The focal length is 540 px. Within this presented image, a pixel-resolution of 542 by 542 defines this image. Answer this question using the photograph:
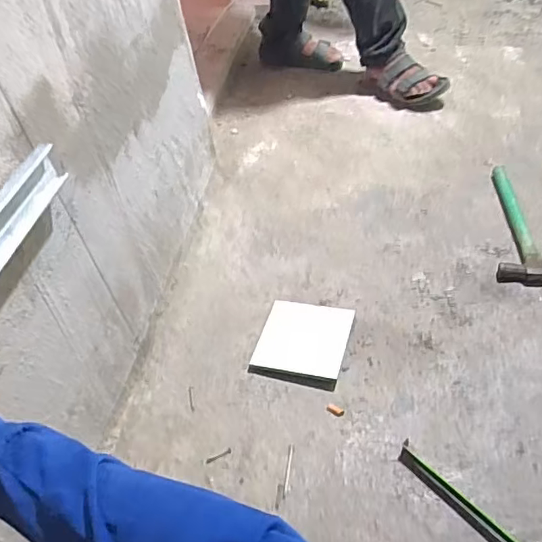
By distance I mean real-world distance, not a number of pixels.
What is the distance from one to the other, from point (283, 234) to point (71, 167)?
0.534m

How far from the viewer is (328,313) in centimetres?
98.0

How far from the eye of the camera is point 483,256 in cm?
107.0

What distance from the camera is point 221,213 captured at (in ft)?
4.039

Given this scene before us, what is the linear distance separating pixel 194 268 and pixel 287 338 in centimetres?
27.8

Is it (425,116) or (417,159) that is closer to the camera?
(417,159)

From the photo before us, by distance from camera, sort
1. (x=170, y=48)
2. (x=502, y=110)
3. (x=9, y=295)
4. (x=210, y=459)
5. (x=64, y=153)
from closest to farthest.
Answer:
(x=9, y=295) < (x=64, y=153) < (x=210, y=459) < (x=170, y=48) < (x=502, y=110)

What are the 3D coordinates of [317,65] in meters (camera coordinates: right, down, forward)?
(0.148, -0.657, 1.715)

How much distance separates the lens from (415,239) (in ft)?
3.678

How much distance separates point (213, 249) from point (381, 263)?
35.7 centimetres

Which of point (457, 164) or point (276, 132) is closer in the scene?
point (457, 164)

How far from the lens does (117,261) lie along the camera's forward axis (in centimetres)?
86.2

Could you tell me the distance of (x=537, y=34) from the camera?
179.2cm

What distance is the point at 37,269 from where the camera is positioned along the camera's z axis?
666 mm

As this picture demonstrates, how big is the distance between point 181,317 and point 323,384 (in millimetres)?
309

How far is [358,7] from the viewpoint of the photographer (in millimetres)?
1396

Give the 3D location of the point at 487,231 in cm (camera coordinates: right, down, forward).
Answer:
(45.8, -8.4, 113.6)

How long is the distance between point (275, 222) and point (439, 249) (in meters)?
0.357

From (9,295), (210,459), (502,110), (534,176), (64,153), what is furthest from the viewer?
(502,110)

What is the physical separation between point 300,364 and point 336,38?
1.355 metres

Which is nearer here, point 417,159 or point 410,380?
point 410,380

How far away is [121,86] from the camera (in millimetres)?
859

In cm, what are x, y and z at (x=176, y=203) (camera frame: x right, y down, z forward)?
(-19.2, -13.7, 108.7)
